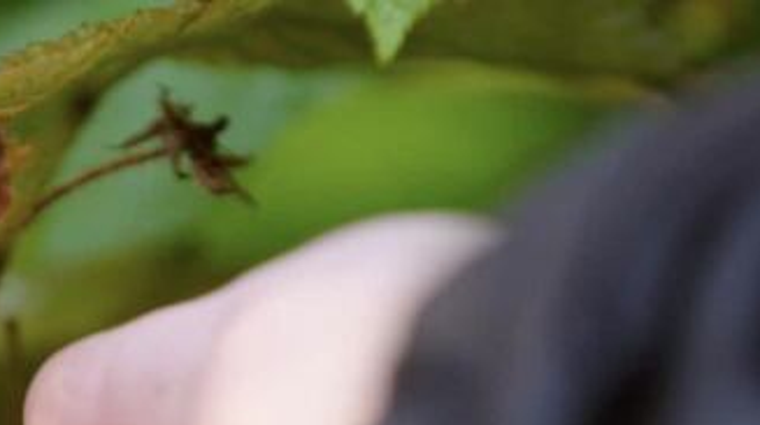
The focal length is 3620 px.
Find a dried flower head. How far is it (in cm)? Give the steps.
Pixel: (194, 147)
Edge pixels: (159, 117), (245, 191)
Span in the image = √((245 - 159)² + (191 - 117)²) = 113 px
True span ≈ 1.4 cm
Depth = focal length × true span / span in the image = 3620 × 1.4 / 113 = 44.8 cm
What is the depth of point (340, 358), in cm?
39.9
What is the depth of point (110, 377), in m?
0.426
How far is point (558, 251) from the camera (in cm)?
35.4
